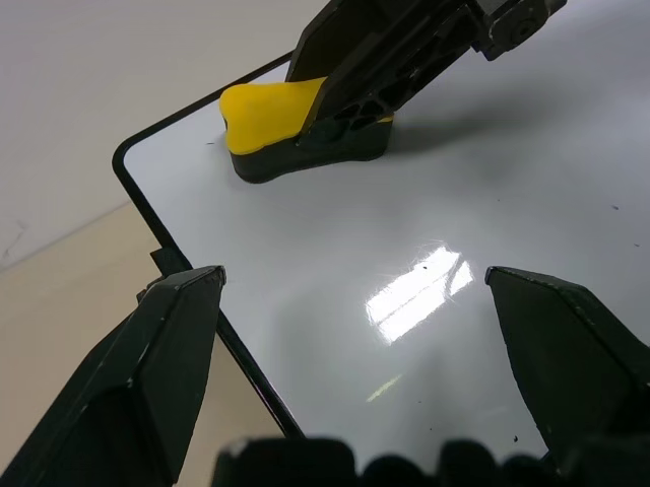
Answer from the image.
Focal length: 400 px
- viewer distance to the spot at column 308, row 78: 17.1 cm
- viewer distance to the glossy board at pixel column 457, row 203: 16.1 cm
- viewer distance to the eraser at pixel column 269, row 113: 15.9 cm
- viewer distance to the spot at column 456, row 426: 12.0 cm
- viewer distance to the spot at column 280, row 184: 17.2 cm
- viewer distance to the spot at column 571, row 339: 7.2 cm
